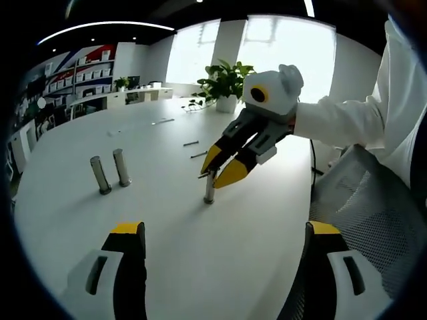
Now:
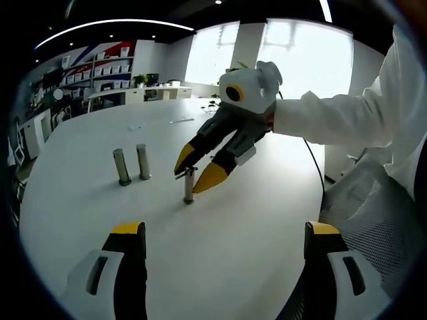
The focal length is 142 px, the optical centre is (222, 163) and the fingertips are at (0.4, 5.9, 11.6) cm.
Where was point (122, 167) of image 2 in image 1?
[100, 175]
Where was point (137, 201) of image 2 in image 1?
[118, 209]
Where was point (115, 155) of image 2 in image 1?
[92, 163]
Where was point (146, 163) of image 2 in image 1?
[124, 169]
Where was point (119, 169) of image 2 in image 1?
[97, 177]
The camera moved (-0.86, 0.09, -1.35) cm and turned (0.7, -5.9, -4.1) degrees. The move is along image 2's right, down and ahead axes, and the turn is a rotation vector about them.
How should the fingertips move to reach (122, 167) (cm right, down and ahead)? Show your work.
In image 1: (100, 175)
Lens distortion: too large to triangulate
Estimated depth ≈ 19.8 cm
Right of the camera ≈ -17.2 cm
Down from the camera ≈ 0.7 cm
From the fingertips = (right, down, depth) - fingertips = (-17.2, 0.7, 19.8) - (0.4, 5.9, 11.6) = (-17.6, -5.2, 8.2) cm
Would closing now pinch that exact spot? no
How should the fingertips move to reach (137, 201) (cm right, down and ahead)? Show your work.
In image 1: (118, 209)
Lens distortion: too large to triangulate
Estimated depth ≈ 19.1 cm
Right of the camera ≈ -13.7 cm
Down from the camera ≈ 6.2 cm
From the fingertips = (right, down, depth) - fingertips = (-13.7, 6.2, 19.1) - (0.4, 5.9, 11.6) = (-14.1, 0.3, 7.5) cm
Would closing now pinch that exact spot? no
